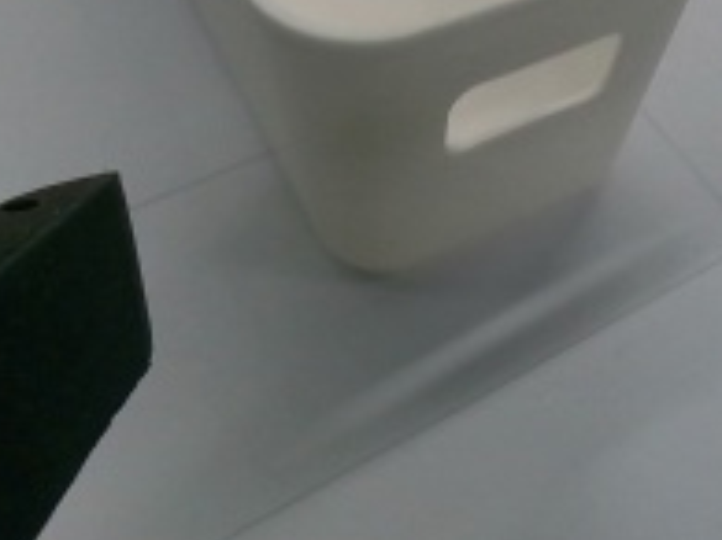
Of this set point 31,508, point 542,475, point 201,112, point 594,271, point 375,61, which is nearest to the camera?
point 31,508

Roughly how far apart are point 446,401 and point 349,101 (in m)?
0.084

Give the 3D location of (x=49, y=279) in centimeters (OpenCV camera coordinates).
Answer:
(-2.8, 0.1, 7.9)

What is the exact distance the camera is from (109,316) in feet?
0.289

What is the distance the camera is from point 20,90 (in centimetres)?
25.2

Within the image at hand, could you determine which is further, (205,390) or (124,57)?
(124,57)

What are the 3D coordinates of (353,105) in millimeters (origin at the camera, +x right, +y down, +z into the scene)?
(-1, -29, 145)

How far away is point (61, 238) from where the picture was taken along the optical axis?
0.081m

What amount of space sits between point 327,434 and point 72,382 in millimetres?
117

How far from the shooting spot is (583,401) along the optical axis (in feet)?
0.632

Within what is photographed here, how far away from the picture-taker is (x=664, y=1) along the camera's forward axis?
15.2 centimetres

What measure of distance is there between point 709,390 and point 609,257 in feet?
0.145

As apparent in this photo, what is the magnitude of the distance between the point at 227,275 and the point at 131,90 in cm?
7.1

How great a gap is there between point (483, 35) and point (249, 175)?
110mm

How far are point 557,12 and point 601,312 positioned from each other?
0.091m

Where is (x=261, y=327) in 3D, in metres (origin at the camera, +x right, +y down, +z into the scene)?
(-0.024, 0.014, 0.209)

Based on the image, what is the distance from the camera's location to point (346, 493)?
0.187 meters

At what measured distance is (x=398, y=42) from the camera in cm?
12.9

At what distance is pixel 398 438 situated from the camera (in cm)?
19.2

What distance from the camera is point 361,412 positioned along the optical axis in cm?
19.6

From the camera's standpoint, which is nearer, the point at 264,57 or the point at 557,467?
the point at 264,57

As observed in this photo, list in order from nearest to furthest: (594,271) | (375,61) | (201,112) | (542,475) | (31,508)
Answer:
(31,508) → (375,61) → (542,475) → (594,271) → (201,112)

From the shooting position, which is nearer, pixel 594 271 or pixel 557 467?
pixel 557 467
